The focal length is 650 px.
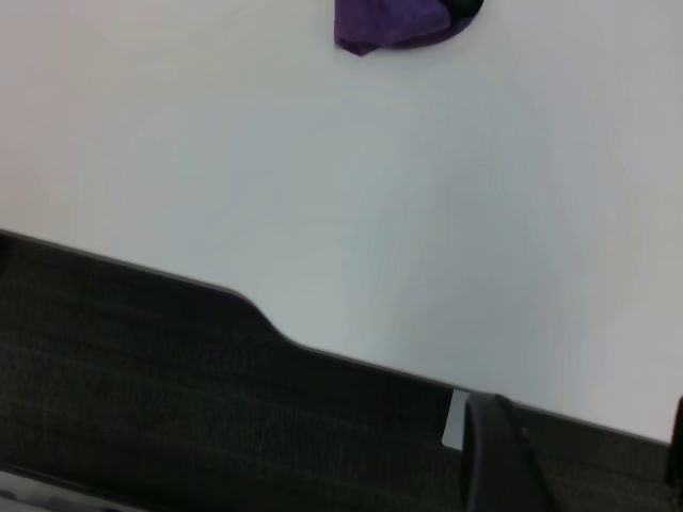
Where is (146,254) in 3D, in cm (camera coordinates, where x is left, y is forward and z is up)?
(13.3, 45.8, 0.5)

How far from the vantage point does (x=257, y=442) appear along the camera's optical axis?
1.273 meters

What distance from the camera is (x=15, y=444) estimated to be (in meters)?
1.264

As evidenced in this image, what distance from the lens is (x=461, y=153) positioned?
19.24 inches

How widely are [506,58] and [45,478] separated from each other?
3.774 feet

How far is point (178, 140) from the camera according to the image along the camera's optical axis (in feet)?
1.585

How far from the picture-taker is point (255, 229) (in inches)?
18.37

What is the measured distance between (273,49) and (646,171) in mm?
297

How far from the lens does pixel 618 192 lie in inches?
19.08

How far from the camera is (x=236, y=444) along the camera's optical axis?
127.1cm

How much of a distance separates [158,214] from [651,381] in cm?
36.2

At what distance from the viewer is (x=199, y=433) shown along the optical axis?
50.14 inches

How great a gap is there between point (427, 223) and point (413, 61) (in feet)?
0.439

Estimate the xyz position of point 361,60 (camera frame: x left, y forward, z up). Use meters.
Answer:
(-0.020, 0.507, 0.157)

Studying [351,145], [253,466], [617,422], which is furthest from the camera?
[253,466]

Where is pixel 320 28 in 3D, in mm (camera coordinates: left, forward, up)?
(12, 514, 184)

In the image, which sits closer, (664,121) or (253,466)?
(664,121)

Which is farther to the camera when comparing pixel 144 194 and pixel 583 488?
pixel 583 488

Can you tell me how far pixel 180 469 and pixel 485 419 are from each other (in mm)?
1246

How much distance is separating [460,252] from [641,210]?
13.9 centimetres

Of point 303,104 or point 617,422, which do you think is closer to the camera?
point 617,422

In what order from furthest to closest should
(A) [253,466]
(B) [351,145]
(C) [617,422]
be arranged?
1. (A) [253,466]
2. (B) [351,145]
3. (C) [617,422]

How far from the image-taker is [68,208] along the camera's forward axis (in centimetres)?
46.6
